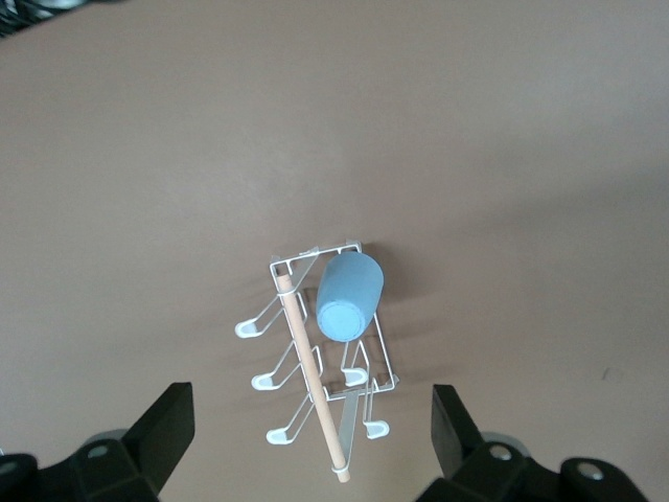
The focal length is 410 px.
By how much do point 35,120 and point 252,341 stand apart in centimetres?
45.9

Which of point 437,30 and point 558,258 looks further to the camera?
point 558,258

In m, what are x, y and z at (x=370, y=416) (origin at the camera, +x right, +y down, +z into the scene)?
(0.051, 0.252, 0.633)

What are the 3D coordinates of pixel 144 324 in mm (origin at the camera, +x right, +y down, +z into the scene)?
(-309, 111, 646)

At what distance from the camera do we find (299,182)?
1.856 feet

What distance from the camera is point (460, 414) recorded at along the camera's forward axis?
12.7 centimetres

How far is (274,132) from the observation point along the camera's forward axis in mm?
555

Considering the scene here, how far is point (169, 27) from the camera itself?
54.1 centimetres

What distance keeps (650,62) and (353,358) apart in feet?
1.755

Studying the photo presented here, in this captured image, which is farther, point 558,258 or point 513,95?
point 558,258

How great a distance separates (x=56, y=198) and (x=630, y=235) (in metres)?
0.823

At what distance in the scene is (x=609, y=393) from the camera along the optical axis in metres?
0.577

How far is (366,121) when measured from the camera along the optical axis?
53.7 centimetres

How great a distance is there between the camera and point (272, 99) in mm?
546

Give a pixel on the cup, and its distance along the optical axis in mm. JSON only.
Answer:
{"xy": [350, 295], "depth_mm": 437}

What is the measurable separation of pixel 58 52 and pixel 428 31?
0.512 meters

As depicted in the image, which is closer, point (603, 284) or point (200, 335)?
point (603, 284)

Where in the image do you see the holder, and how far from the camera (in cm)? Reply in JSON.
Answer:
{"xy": [309, 375], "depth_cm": 43.3}

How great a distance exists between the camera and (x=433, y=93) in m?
0.519
